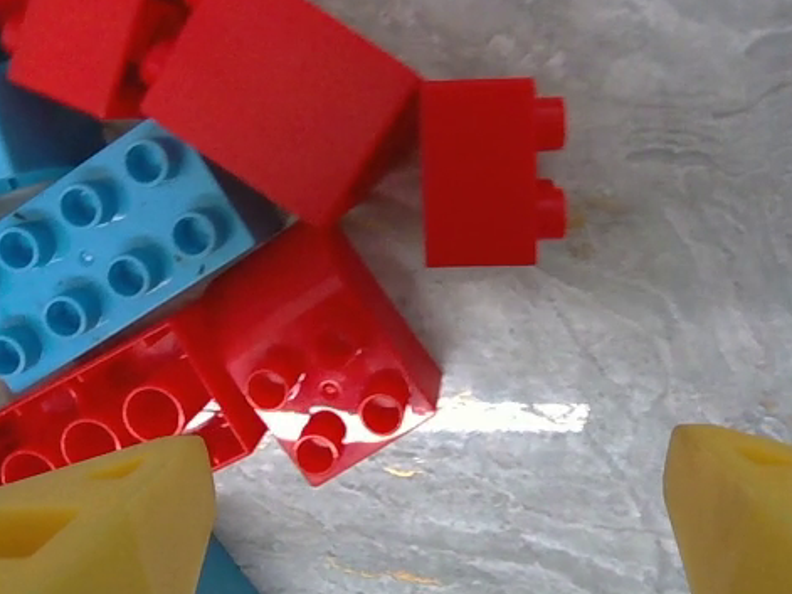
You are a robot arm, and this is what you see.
1. Compared with the red two-by-two brick near (320, 372), which side is the small red brick near (480, 172) on in the image, left or right?
Right
2. Which vertical direction in the frame gets the small red brick near (480, 172) over to the red two-by-two brick near (320, 372)?
Down
